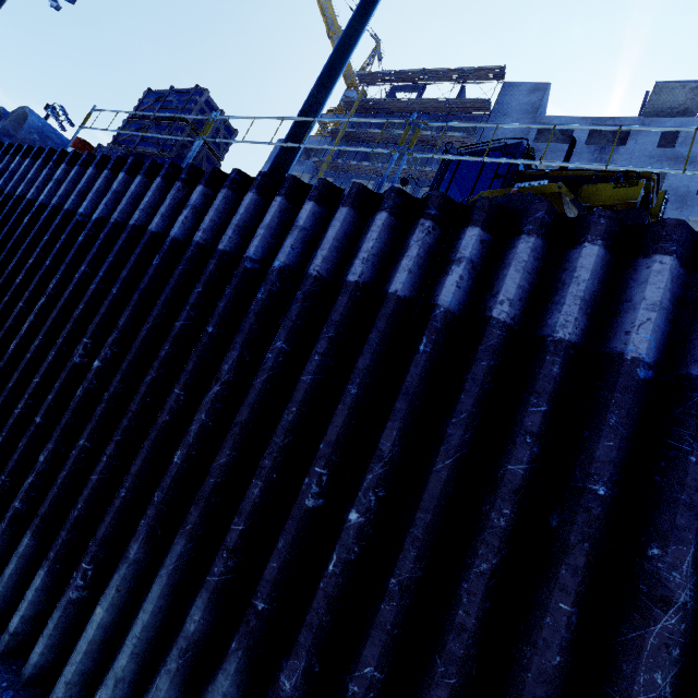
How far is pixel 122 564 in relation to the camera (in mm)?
3529

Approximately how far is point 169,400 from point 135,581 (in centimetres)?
182

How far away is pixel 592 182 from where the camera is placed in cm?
595

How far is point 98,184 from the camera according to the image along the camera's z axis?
612cm

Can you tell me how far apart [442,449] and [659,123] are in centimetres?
3880

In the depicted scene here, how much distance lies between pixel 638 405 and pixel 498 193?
4853mm

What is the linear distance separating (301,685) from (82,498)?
309 centimetres

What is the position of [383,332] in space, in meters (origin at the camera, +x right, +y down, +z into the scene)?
(0.33, -0.16, 3.39)

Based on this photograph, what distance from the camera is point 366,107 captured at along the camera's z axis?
38062 millimetres

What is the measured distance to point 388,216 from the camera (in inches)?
151

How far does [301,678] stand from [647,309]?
12.8ft

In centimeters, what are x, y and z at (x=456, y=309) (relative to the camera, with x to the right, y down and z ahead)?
(101, -37, 327)

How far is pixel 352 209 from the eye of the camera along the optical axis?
4.05 metres

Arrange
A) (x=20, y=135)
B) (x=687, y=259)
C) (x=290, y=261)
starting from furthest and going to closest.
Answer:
1. (x=20, y=135)
2. (x=290, y=261)
3. (x=687, y=259)

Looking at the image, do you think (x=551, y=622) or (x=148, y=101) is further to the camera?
(x=148, y=101)

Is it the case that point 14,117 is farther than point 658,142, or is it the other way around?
point 658,142

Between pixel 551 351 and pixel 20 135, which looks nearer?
pixel 551 351

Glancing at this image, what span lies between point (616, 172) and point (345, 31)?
17.9ft

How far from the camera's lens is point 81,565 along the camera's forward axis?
3.69 meters

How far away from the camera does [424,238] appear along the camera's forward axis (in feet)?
11.7

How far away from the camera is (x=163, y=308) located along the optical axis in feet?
15.0

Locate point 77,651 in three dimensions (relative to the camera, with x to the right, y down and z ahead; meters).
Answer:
(-2.63, 2.94, 3.39)

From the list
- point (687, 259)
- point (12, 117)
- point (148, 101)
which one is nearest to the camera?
point (687, 259)
